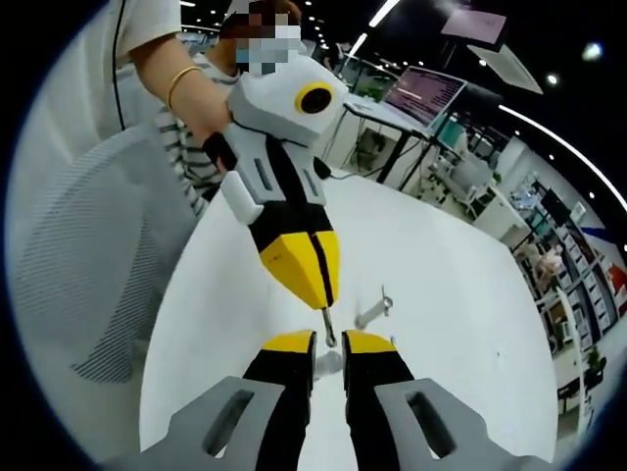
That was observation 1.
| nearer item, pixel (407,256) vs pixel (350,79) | pixel (407,256) |
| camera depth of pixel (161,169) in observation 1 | 19.1 centimeters |
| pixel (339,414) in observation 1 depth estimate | 16.1 centimeters |
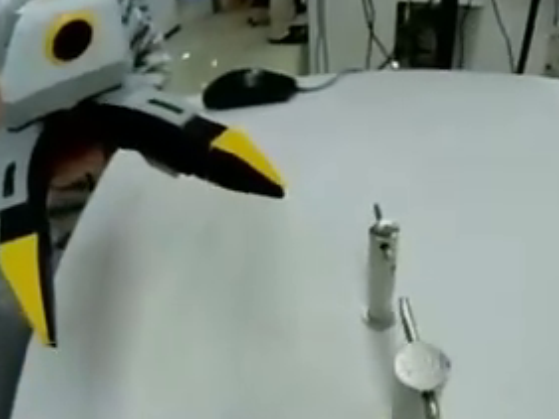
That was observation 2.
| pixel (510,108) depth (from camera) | 42.3 centimeters |
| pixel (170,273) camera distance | 27.7 centimeters |
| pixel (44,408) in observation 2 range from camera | 20.9 centimeters |
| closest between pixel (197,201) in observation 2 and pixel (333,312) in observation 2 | pixel (333,312) in observation 2 |
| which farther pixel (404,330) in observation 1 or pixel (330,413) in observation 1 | pixel (404,330) in observation 1 |
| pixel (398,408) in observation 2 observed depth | 13.5 centimeters |
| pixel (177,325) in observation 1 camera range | 16.5 centimeters |
